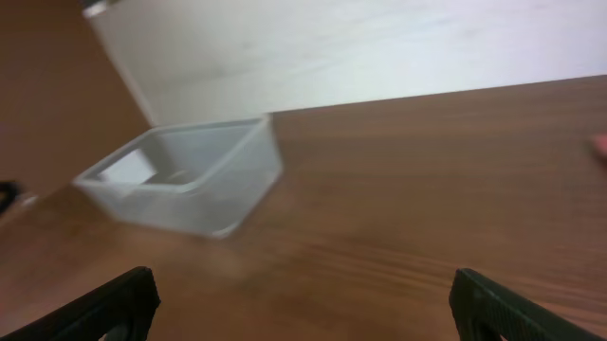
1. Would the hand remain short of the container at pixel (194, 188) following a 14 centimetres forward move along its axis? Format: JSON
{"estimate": true}
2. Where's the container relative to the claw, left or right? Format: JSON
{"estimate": "left"}
